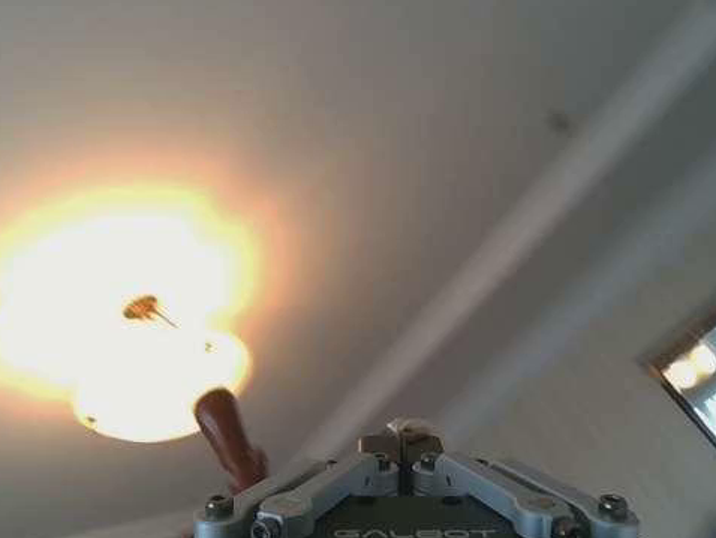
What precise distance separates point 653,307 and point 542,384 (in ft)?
2.537

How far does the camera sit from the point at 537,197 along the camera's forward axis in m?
2.584

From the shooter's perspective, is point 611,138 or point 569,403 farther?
point 569,403

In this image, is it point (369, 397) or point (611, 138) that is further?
point (369, 397)

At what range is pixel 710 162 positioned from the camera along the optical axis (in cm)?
296.9

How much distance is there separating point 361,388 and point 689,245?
1.899 meters

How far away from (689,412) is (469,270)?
1432 millimetres

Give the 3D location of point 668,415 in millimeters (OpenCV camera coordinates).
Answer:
(1667, 787, 3053)

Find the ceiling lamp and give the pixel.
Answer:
(120,328)

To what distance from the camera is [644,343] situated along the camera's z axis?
315.4 cm

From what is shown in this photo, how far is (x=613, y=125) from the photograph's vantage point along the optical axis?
94.51 inches

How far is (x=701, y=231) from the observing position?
3.046 metres

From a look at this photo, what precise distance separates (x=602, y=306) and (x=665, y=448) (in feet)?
2.728

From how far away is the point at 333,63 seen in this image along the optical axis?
166.3 cm

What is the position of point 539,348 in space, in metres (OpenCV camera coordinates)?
(1.101, 0.481, 3.498)

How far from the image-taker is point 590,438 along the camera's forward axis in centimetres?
328.2

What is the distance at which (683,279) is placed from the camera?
308.6cm
